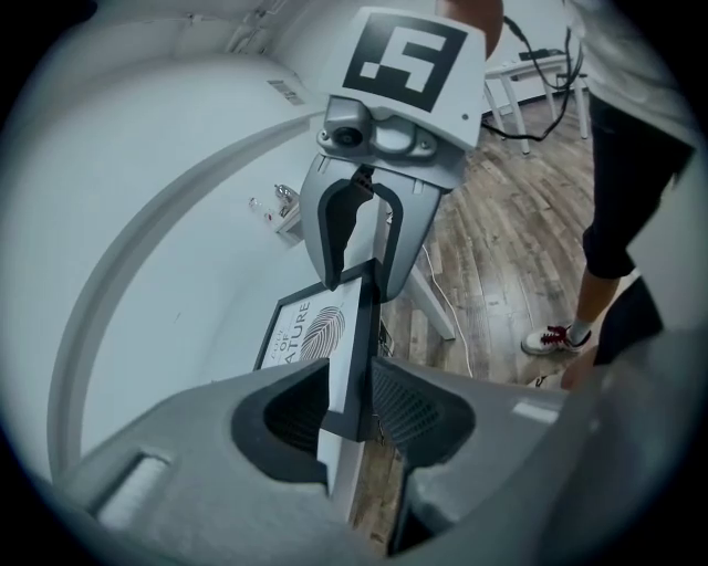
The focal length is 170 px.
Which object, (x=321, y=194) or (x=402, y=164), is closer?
(x=402, y=164)

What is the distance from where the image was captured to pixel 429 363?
29.82 inches

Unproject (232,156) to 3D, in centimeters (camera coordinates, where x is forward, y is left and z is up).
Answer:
(102.4, 102.5, 104.1)

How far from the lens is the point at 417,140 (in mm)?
84

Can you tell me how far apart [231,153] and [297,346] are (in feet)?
5.553

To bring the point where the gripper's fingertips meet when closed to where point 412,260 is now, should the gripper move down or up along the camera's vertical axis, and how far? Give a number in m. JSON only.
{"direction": "up", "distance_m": 0.068}

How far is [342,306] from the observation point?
16.9 cm

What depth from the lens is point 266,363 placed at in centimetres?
20.7

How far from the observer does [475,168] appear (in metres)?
1.228

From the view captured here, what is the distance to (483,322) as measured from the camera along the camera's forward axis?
2.252ft

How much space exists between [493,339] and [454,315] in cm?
23.9

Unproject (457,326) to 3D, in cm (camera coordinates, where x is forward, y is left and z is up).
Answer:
(76.7, -53.3, -24.5)

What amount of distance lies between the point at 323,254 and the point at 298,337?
0.373 feet

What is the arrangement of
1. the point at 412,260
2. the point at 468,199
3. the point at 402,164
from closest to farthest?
the point at 402,164 < the point at 412,260 < the point at 468,199

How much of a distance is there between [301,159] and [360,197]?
6.784 feet

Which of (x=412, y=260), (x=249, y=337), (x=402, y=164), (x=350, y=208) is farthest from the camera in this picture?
(x=249, y=337)

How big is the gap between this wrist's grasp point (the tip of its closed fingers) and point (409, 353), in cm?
87.7

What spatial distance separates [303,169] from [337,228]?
1.993 metres

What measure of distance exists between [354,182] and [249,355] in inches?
14.00

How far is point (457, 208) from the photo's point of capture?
1152 mm

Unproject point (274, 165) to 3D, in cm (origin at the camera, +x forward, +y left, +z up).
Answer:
(135.1, 77.8, 112.0)

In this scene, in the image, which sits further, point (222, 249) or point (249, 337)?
point (222, 249)

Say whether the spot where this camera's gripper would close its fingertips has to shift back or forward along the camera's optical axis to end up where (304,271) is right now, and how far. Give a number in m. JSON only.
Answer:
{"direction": "forward", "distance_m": 0.210}

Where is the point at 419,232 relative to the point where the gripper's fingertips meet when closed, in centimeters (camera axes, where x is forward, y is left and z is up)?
(0.2, -3.8, 8.7)

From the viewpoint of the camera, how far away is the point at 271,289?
1.320 ft

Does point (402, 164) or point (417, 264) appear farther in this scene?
point (417, 264)

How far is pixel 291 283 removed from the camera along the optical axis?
13.05 inches
